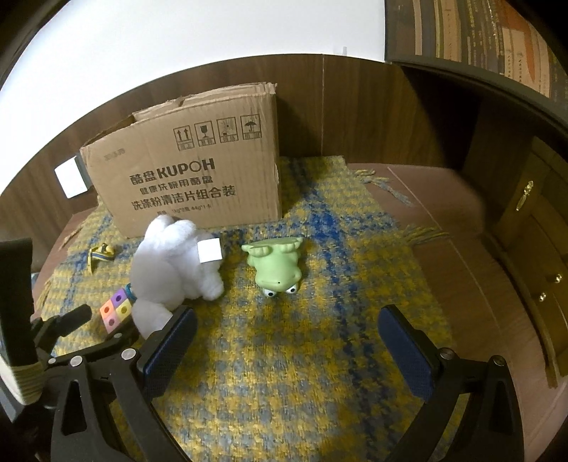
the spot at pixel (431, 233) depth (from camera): 10.0in
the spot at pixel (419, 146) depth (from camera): 14.7in
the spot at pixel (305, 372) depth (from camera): 5.6in
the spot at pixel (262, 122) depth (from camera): 6.7in
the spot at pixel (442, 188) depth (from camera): 13.4in
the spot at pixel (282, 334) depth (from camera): 6.5in
